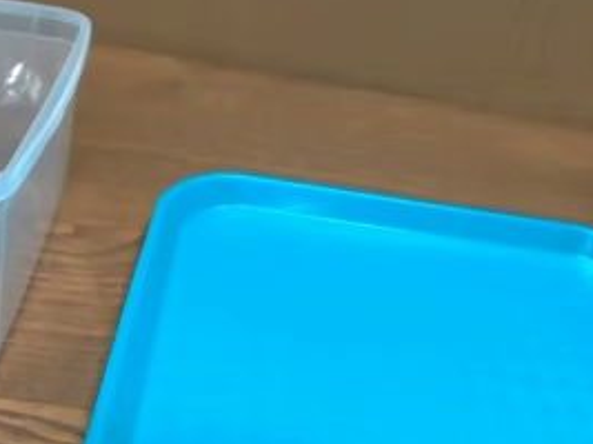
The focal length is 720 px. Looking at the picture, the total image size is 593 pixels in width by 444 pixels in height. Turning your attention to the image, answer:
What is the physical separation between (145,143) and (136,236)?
10.2cm

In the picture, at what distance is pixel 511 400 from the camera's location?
340 mm

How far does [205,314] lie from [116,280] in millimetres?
50

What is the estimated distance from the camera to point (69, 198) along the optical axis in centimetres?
40.9

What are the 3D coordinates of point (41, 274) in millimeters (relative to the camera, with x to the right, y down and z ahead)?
(-125, 25, 356)

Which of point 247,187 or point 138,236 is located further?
point 247,187

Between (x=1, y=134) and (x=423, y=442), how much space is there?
28.4 cm

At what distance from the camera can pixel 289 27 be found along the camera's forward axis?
1.955 ft

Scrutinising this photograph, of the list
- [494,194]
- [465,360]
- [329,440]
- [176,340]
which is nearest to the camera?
[329,440]

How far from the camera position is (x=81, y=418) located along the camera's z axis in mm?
293

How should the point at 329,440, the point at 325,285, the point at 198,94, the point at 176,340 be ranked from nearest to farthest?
1. the point at 329,440
2. the point at 176,340
3. the point at 325,285
4. the point at 198,94

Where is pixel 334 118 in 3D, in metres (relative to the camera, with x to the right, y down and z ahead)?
(0.029, -0.080, 0.557)

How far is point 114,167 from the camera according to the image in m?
0.444

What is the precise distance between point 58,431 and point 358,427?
4.76 inches

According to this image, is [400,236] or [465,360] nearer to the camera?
[465,360]

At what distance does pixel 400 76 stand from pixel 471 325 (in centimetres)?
30.0

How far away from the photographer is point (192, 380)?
31.3cm

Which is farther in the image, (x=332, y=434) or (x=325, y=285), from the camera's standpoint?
(x=325, y=285)

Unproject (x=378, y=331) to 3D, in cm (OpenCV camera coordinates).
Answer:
(4.1, 5.4, 36.2)

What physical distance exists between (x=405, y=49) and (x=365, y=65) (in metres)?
0.036

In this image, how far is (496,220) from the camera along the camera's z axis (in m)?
0.443

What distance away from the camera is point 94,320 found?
0.337 metres

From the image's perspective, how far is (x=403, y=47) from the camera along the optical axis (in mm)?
604
